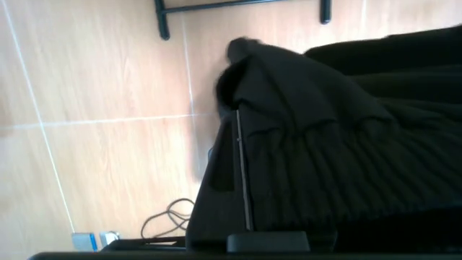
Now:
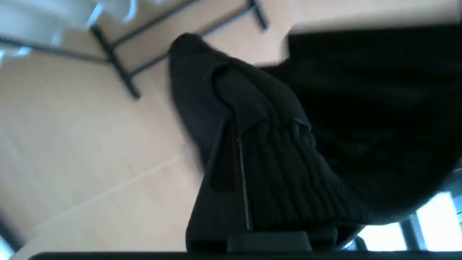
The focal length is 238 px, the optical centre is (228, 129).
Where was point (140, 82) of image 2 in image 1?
[173, 22]
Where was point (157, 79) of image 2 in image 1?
[195, 27]
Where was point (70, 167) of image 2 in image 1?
[69, 81]
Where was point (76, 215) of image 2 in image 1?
[57, 131]
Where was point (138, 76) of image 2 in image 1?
[173, 14]
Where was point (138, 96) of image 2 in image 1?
[167, 36]
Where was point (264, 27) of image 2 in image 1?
[324, 19]
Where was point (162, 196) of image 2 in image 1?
[149, 147]
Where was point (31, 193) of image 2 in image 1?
[19, 90]
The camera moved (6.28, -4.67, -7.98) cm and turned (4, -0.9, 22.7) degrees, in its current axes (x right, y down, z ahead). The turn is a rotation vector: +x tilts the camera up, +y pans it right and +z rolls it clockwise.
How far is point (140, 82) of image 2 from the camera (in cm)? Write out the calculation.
Match in image 1: (173, 22)
Lens distortion: small
Corrected for the turn = (173, 22) rotated by (-4, 0.9, -22.7) degrees = (145, 69)
Disparity in y = 69 - 82 = -13 px
Pixels from centre = 69 - 129 = -60 px
Depth = (focal length × move down - pixels from centre × move ahead) / disparity = (238 × (-4.67) - (-60) × (-7.98)) / (-13) = (-1111.46 - 478.8) / (-13) = -1590.26 / (-13) = 122.3 cm
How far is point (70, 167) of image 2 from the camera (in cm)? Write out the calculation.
Match in image 1: (69, 81)
Lens distortion: small
Corrected for the turn = (69, 81) rotated by (-4, 0.9, -22.7) degrees = (72, 161)
Disparity in y = 161 - 167 = -6 px, too small to triangulate
Estimated depth ≈ 128.0 cm
